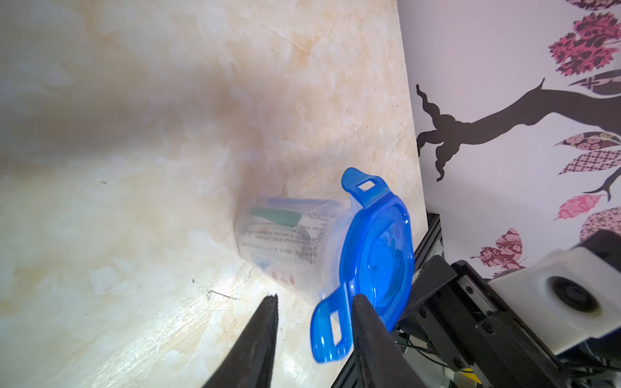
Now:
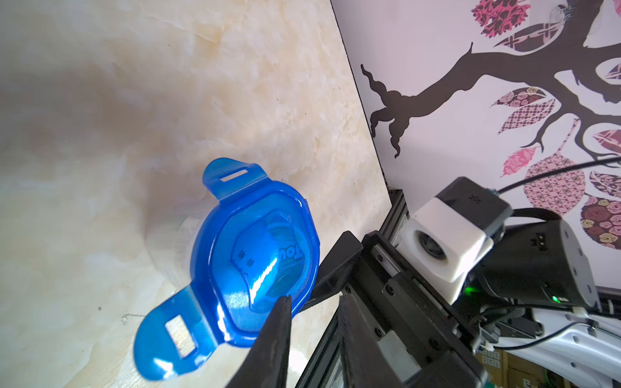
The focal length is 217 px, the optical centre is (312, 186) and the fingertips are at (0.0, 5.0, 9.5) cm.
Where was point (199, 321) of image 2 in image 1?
[347, 316]
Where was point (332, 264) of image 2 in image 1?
[428, 285]
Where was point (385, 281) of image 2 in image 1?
[479, 316]
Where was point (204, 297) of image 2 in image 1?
[353, 298]
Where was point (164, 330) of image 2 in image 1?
[328, 320]
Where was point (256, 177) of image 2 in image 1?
[383, 189]
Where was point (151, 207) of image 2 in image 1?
[241, 196]
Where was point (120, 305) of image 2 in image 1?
[208, 281]
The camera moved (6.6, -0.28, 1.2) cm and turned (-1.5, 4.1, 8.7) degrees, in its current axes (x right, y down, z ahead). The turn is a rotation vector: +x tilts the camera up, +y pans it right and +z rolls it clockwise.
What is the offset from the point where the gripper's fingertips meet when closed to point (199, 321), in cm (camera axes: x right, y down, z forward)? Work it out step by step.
Same point in image 1: (347, 316)
Lens distortion: small
Corrected for the turn = (347, 316) rotated by (1.5, -4.1, -8.7) degrees = (349, 302)
Disparity in x = 349 − 199 = 150 px
Pixels from centre = 349 − 312 = 37 px
Depth = (focal length × move right − pixels from centre × move ahead) ÷ disparity = (217 × 6.6 − 37 × 1.2) ÷ 150 = (1432.2 − 44.4) ÷ 150 = 1387.8 ÷ 150 = 9.3 cm
Right of the camera ≈ -4.8 cm
Down from the camera ≈ 5.4 cm
Offset = (right, down, depth) − fingertips = (-4.8, 5.4, 9.3) − (0.0, 5.0, 9.5) = (-4.8, 0.4, -0.2) cm
Would closing now pinch that exact spot? maybe
